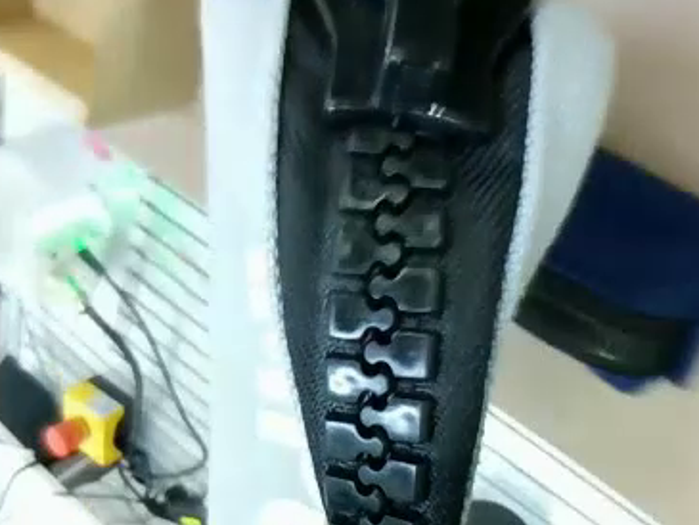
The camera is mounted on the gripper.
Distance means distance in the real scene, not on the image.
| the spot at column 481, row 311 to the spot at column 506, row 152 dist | 2 centimetres |
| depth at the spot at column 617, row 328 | 25 centimetres |
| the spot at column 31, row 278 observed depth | 68 centimetres |
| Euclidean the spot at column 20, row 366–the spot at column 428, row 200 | 99 centimetres |
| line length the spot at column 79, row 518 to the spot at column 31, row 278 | 32 centimetres |
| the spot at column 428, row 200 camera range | 8 centimetres |
